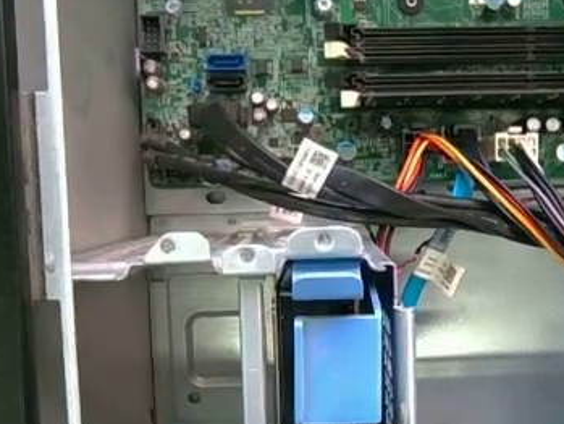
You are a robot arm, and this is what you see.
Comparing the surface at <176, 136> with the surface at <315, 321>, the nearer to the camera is the surface at <315, 321>.
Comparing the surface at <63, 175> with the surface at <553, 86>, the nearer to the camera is the surface at <63, 175>.
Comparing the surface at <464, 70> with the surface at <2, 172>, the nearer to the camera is the surface at <2, 172>.
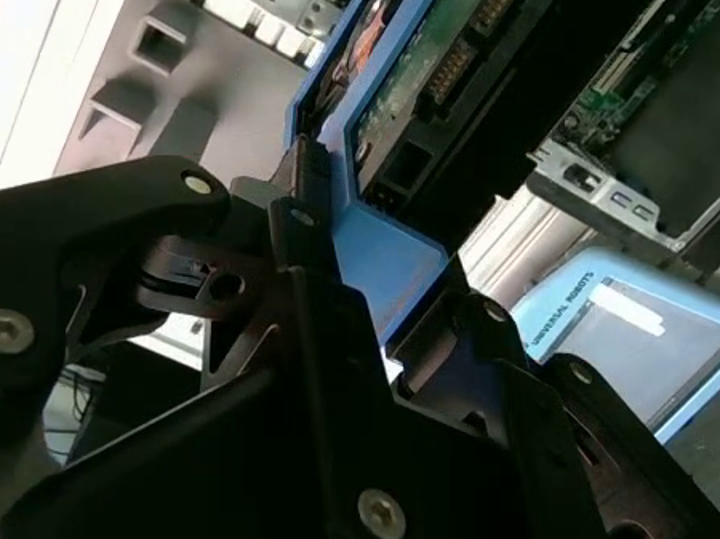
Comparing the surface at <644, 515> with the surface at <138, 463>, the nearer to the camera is the surface at <138, 463>.
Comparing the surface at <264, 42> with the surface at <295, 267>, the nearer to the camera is the surface at <295, 267>.
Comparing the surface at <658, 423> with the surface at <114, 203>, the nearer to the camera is the surface at <114, 203>.
